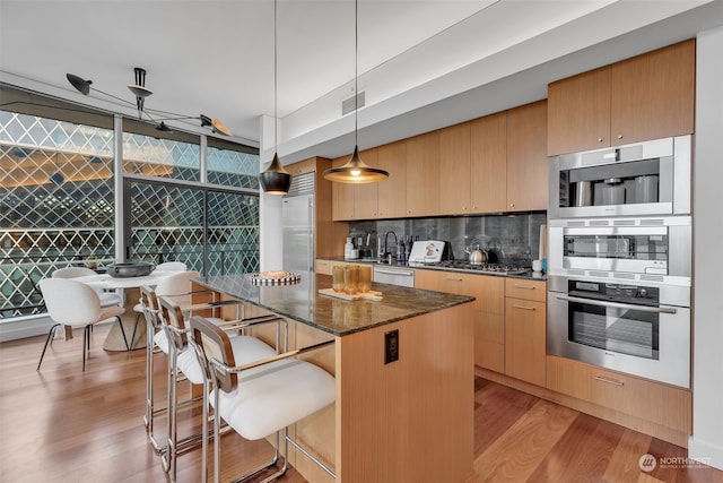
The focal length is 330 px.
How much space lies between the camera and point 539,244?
119 inches

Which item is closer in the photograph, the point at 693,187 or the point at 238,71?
the point at 693,187

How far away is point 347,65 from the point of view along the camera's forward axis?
135 inches

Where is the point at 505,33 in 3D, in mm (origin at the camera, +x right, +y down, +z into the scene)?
(1060, -1530, 2432)

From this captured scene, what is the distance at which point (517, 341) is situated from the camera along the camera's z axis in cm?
264

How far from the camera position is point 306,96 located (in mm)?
4207

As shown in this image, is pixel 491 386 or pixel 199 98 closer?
pixel 491 386

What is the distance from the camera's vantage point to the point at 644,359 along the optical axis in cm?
206

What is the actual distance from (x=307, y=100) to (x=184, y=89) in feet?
4.76

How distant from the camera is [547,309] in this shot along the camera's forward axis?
247 cm

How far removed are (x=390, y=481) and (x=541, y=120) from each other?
9.20 feet

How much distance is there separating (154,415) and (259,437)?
1.60 metres

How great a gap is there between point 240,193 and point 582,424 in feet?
17.9

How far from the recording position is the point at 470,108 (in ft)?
9.55

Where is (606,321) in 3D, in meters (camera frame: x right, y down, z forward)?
(1.65, 0.54, 2.23)

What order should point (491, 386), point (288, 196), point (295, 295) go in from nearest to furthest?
1. point (295, 295)
2. point (491, 386)
3. point (288, 196)

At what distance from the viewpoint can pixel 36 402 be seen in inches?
95.6

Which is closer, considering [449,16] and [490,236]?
[449,16]

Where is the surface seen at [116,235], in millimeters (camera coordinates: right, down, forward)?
(-3272, -76, 4418)

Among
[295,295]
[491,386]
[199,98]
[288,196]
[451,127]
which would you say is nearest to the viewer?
[295,295]

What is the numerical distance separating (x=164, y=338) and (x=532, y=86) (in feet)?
10.1

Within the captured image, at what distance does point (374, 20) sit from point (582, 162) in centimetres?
194

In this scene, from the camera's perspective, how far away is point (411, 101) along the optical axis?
2941mm
